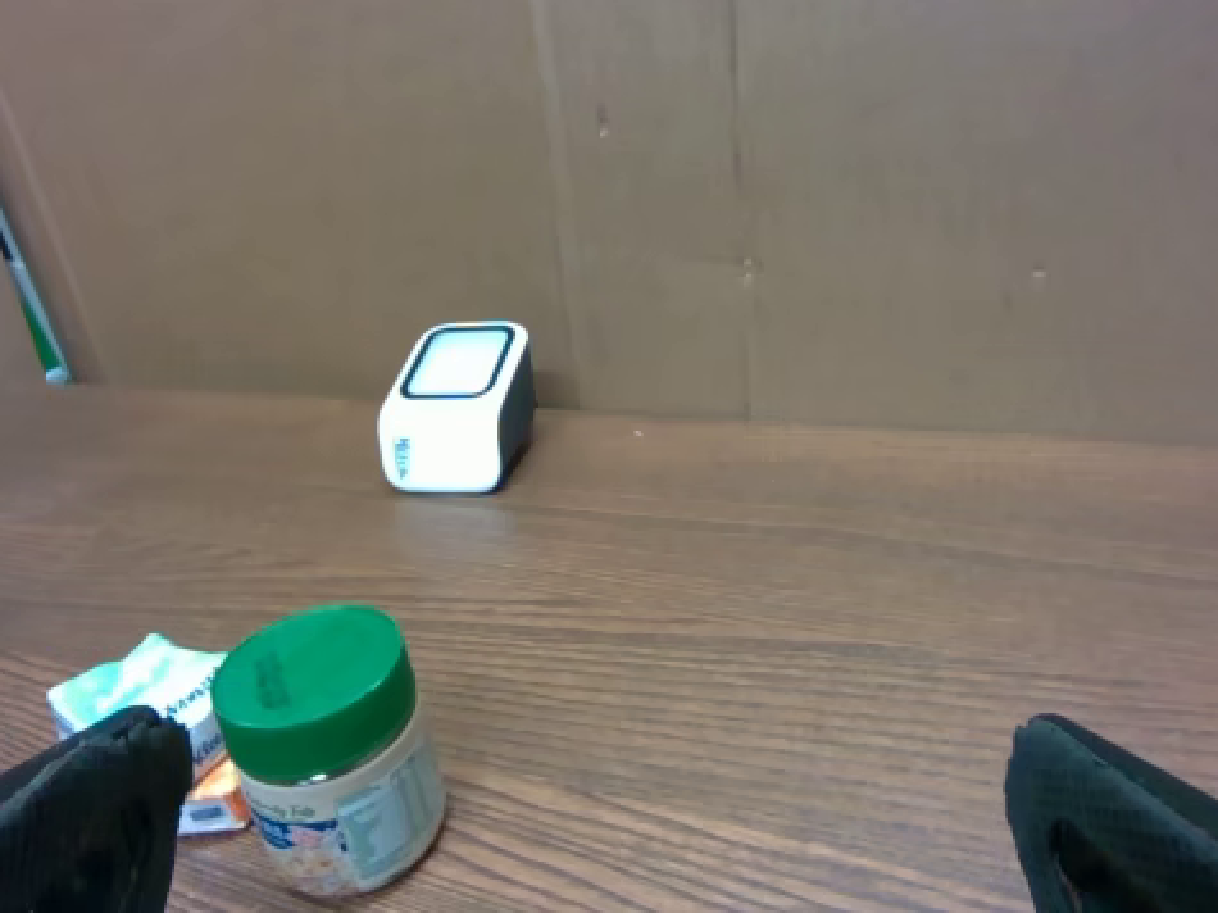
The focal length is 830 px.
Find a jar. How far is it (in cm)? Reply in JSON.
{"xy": [316, 698], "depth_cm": 26.9}
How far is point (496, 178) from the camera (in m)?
0.653
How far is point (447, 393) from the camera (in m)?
0.580
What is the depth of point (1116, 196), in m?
0.496
